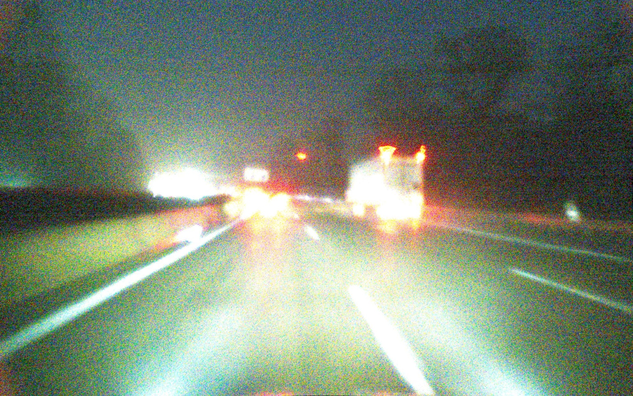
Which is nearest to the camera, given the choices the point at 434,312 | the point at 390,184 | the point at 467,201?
the point at 434,312

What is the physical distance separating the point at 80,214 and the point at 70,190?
2033 mm

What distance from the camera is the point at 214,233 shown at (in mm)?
21444

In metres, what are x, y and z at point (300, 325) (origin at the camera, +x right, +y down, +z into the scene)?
(-0.25, 1.50, 6.41)

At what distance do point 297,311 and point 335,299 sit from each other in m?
0.88

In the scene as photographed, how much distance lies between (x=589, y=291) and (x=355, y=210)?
1344 inches

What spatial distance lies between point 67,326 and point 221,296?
2417 mm

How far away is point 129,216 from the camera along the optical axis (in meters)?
13.7

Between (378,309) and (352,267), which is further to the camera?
(352,267)

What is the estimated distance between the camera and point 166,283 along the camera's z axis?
9283 millimetres

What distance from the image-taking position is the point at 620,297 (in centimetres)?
803

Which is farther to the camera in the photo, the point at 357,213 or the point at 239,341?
the point at 357,213

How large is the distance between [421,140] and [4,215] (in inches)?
1013

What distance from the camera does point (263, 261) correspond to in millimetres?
12127

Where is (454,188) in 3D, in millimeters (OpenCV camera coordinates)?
(8018, -353, 32093)

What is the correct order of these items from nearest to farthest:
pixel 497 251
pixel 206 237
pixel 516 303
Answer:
pixel 516 303 → pixel 497 251 → pixel 206 237

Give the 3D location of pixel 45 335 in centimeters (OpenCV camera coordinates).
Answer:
(-306, 148, 592)

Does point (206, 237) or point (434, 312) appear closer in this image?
point (434, 312)

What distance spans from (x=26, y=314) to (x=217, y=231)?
15.8 metres

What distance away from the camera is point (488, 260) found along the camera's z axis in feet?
42.5

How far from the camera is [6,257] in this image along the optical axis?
25.2ft

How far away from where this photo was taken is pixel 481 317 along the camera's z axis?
22.4 feet

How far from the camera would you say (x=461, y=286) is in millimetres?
9299
